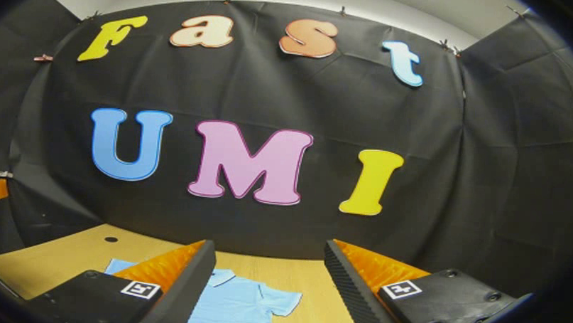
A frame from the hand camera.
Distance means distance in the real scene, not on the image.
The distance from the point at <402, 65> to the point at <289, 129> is 58 centimetres.
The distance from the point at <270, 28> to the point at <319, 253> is 100 centimetres.
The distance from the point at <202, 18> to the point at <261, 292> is 114 centimetres.
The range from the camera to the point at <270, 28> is 63 centimetres.
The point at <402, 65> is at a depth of 68 centimetres.
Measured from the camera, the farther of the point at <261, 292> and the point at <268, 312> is the point at <261, 292>.
